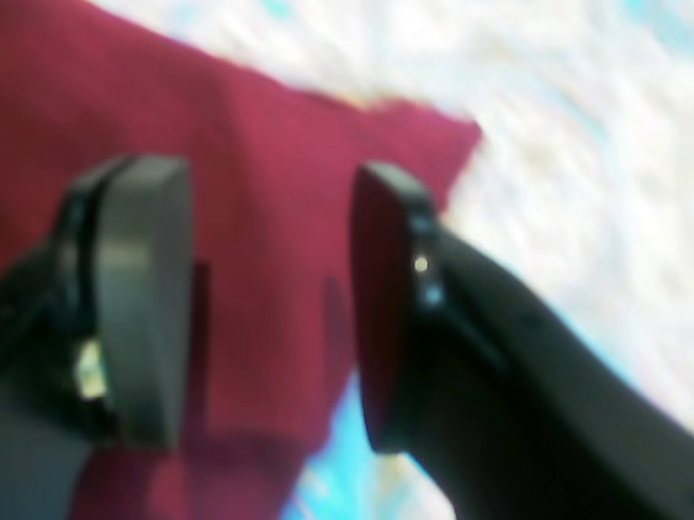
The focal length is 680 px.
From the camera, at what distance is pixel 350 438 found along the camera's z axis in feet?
0.704

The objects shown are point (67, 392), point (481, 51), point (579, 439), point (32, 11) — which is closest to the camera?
point (579, 439)

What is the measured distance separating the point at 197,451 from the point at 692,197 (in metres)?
0.182

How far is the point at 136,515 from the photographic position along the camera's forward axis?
0.195m

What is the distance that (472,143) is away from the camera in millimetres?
231

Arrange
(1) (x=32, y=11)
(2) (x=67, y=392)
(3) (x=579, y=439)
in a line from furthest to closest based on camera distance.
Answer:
(1) (x=32, y=11), (2) (x=67, y=392), (3) (x=579, y=439)

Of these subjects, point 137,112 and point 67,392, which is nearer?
point 67,392

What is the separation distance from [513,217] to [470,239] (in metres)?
0.016

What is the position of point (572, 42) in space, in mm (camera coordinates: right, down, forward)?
(76, -75, 242)

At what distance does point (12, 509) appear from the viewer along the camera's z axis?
73mm

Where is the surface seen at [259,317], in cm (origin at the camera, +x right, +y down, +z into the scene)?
(-2.8, 1.8, 20.9)

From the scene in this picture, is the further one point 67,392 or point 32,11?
point 32,11

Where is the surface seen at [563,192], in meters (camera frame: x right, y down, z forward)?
(0.070, -0.022, 0.235)

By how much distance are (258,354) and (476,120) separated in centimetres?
10.7

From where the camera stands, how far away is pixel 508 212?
9.09 inches

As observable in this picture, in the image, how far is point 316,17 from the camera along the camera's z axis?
0.749 feet

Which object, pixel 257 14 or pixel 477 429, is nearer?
pixel 477 429

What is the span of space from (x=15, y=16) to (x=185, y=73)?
0.057 meters

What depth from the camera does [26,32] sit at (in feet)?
0.668

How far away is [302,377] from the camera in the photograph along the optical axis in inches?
8.28

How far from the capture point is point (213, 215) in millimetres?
209

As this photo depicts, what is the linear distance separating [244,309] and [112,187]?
0.120m
